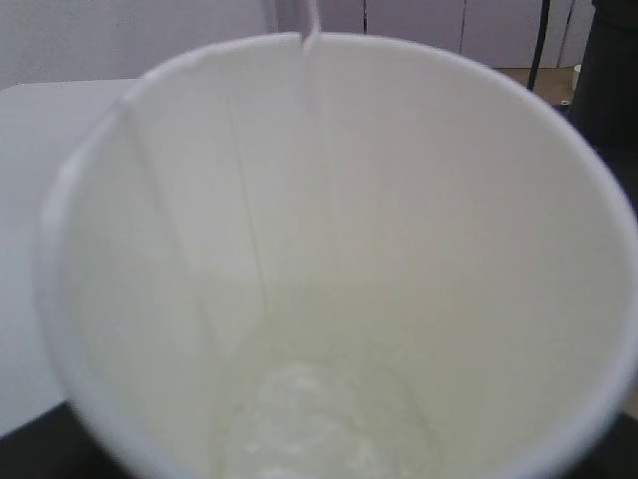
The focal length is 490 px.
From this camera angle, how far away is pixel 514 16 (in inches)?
63.99

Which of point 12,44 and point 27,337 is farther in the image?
point 12,44

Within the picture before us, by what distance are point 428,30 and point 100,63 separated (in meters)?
1.224

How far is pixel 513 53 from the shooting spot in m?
1.714

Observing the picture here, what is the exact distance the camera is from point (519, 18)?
1630 mm

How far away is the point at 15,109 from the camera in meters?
0.551

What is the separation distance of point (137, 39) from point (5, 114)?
333 mm

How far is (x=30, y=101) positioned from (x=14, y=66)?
0.148 m

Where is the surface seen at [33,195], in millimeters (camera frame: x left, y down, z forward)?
(241, -24, 418)

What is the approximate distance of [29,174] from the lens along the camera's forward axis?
1.458 ft

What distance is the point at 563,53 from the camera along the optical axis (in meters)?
1.819

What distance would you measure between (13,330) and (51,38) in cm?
55.1

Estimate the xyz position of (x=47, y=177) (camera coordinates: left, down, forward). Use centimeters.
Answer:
(24.0, -4.1, 43.8)

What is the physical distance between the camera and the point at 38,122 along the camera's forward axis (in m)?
0.519

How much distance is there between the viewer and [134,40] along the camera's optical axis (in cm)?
81.4
